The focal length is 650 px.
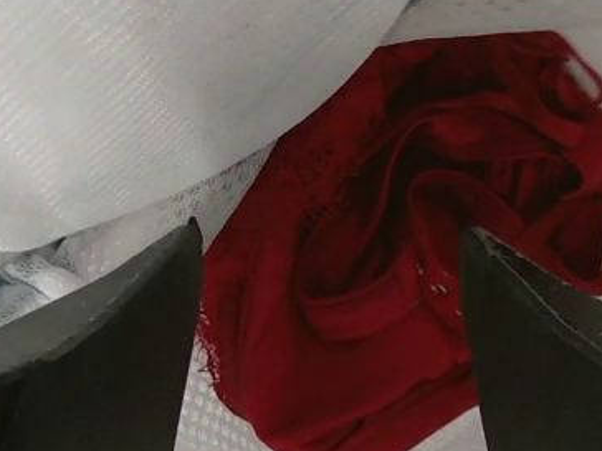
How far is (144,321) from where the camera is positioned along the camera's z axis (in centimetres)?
10.9

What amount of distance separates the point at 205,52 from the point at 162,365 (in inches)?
2.21

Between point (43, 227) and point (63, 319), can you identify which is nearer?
point (63, 319)

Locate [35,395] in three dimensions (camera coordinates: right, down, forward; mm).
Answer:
(-28, 18, 72)

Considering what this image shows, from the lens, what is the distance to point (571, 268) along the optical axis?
0.189 metres

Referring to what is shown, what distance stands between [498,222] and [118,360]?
125 mm

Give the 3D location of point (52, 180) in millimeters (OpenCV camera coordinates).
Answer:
(-45, -8, 118)

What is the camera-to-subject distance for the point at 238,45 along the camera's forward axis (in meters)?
0.108

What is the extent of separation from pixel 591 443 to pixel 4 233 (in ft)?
0.349

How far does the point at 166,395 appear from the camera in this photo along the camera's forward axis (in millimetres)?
123

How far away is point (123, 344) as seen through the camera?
9.9 cm

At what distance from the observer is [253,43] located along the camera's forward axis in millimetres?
109

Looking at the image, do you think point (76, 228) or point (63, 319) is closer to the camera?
point (63, 319)

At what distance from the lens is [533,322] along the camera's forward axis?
95 mm

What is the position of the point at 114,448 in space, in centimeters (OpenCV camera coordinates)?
(-2.6, 3.2, 9.6)

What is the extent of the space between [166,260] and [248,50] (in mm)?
42

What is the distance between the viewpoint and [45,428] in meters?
0.074

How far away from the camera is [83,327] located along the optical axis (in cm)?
9.1

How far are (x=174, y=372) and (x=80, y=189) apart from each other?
0.128ft

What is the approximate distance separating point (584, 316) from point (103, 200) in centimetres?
8.8
